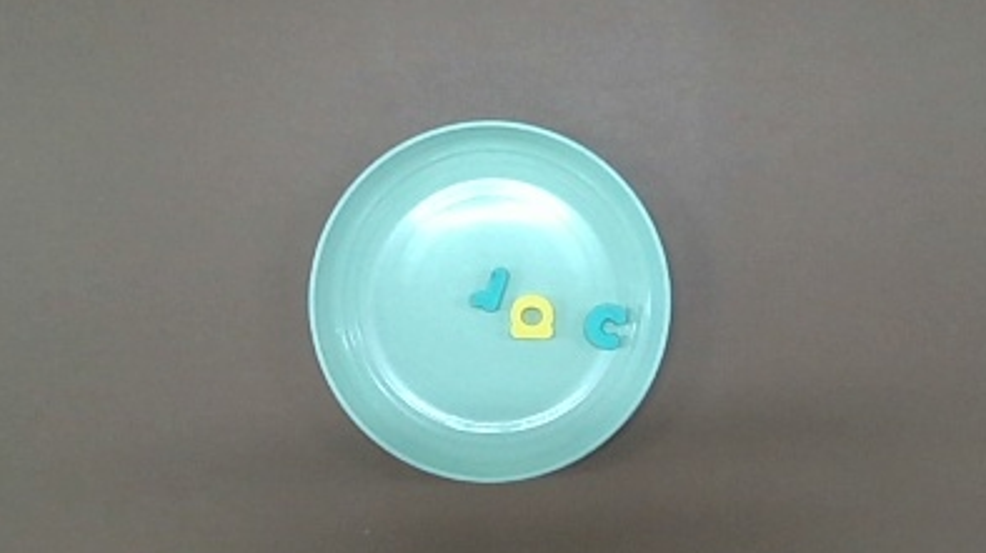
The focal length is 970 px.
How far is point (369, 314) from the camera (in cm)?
54.5
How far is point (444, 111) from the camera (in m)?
0.557
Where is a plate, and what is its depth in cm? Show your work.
Pixel: (491, 281)
Opposite edges: (362, 429), (617, 174)
Size in the image = sqrt((617 - 362)^2 + (429 - 174)^2) = 361 px
Real size ≈ 19.8 cm
Distance from the camera = focal length * real size / size in the image = 970 * 19.8 / 361 = 53.2 cm
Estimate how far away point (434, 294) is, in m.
0.548
